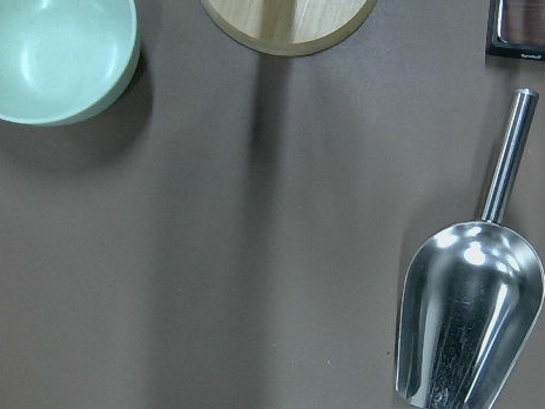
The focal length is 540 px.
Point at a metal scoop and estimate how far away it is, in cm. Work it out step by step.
Position in the image: (473, 293)
Edge pixels: (439, 232), (544, 280)
Size in the image = √((544 − 439)² + (280 − 232)²) = 115 px
Actual size ≈ 8.1 cm
Distance = focal length × actual size / size in the image = 540 × 8.1 / 115 = 38.0 cm
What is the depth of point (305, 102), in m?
0.420
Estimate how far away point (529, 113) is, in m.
0.368
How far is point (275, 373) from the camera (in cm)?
41.0
